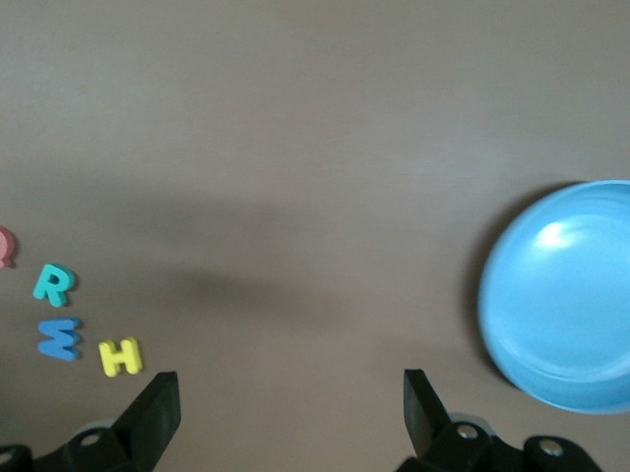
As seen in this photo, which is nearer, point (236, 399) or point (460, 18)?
point (460, 18)

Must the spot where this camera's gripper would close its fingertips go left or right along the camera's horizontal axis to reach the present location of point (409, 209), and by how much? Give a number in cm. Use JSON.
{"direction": "right", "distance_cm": 9.0}

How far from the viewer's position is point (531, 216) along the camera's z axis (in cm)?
30.9

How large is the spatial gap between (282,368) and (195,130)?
221 millimetres

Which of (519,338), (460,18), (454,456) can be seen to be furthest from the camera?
(519,338)

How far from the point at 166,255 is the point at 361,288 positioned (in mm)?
173

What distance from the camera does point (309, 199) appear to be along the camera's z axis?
0.325m

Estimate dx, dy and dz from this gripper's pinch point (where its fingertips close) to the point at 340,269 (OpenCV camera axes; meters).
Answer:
(0.031, -0.032, 0.168)

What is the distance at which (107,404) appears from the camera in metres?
0.350

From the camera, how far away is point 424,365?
1.122 feet

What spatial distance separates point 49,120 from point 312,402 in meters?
0.336

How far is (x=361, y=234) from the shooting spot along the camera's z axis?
328 mm

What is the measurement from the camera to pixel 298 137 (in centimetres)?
31.9

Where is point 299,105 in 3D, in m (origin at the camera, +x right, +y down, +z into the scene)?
(-0.015, -0.110, 0.316)

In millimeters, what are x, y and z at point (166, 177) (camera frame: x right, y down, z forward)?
(-128, -51, 324)

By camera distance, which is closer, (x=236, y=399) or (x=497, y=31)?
(x=497, y=31)

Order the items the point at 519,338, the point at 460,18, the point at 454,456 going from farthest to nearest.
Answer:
1. the point at 519,338
2. the point at 460,18
3. the point at 454,456

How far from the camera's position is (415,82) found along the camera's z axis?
31.3cm

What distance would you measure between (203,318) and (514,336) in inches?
10.82

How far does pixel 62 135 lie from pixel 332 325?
0.931ft

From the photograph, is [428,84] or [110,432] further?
[428,84]

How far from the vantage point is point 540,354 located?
13.16 inches

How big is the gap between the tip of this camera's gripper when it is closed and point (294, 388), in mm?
199

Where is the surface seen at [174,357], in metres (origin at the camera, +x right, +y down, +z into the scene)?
(-0.129, 0.109, 0.344)

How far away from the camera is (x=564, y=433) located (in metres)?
0.349

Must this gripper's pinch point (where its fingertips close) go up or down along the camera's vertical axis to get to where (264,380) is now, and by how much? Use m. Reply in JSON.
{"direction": "down", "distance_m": 0.070}

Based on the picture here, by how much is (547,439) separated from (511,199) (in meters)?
0.264
